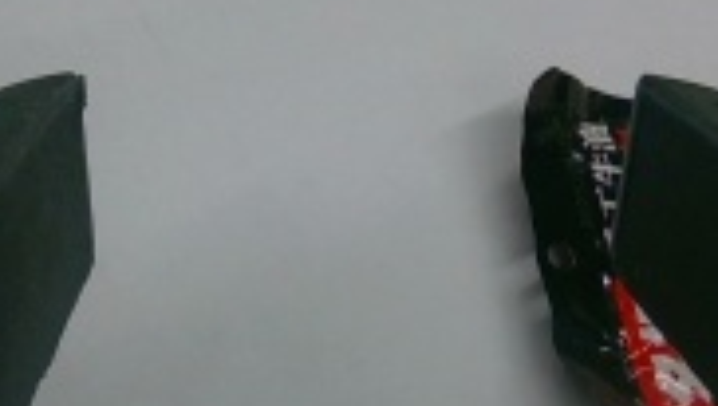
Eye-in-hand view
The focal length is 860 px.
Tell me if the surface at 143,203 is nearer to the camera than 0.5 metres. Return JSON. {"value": true}
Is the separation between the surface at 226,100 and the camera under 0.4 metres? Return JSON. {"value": true}
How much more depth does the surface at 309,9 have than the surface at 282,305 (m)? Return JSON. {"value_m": 0.063}
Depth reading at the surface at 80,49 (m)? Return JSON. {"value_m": 0.259}
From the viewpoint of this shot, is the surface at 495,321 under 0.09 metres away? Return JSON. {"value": false}
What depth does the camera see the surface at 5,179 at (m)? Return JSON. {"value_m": 0.081}
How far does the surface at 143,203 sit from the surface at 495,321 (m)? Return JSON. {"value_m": 0.099}
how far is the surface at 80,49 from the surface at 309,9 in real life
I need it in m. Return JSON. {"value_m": 0.076}
